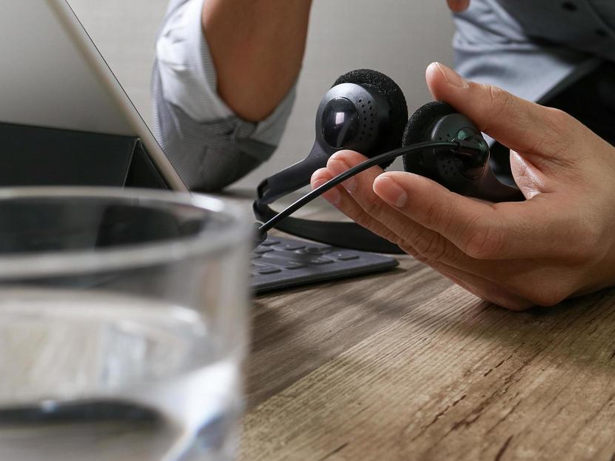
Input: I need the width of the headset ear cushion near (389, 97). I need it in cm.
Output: 4.7 centimeters
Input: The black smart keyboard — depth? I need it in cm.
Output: 82.5 centimeters
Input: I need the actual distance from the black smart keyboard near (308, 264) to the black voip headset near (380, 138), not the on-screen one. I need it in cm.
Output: 9.2 centimeters
